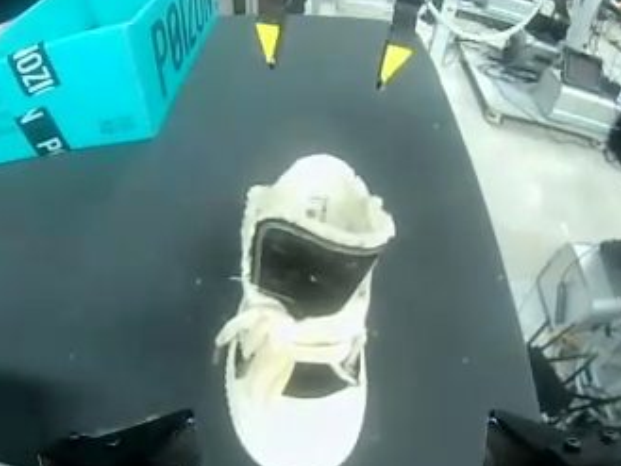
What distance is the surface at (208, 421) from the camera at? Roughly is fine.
29 cm.
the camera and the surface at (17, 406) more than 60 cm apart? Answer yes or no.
No.
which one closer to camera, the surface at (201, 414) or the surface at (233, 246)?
The surface at (201, 414).
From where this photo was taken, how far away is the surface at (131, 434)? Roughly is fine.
8 cm.
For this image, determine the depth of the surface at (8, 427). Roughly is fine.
24 cm.
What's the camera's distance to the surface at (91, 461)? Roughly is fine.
6 cm.
